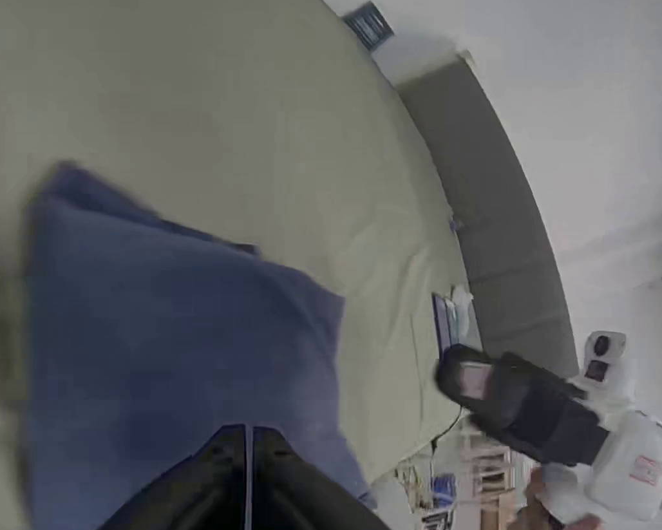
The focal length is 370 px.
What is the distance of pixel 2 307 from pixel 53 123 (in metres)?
0.106

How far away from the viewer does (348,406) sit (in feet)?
1.152

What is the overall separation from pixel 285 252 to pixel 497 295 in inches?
34.04

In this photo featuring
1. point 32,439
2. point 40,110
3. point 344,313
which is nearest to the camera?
point 32,439

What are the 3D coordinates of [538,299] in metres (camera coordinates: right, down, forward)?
(0.594, 0.089, 0.946)

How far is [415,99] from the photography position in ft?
4.160

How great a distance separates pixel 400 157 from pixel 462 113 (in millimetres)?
516

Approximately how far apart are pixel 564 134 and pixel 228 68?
222.1 cm

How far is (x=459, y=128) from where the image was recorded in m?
1.167

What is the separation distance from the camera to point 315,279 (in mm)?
347

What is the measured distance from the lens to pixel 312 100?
19.14 inches

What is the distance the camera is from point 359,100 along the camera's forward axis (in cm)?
71.8

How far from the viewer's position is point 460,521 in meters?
2.407

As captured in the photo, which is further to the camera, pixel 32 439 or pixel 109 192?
pixel 109 192

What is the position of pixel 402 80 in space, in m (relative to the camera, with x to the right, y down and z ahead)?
(0.302, -0.711, 1.314)

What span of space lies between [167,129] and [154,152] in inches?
1.02

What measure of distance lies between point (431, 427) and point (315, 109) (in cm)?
53.6

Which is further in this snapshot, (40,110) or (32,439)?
(40,110)

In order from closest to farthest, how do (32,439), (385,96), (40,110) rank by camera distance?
(32,439) → (40,110) → (385,96)

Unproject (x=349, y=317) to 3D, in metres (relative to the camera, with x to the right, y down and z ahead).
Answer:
(0.021, 0.056, 0.397)

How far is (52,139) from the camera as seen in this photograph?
147 mm

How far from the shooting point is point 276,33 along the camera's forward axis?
1.524 ft

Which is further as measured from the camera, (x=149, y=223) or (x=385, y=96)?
(x=385, y=96)
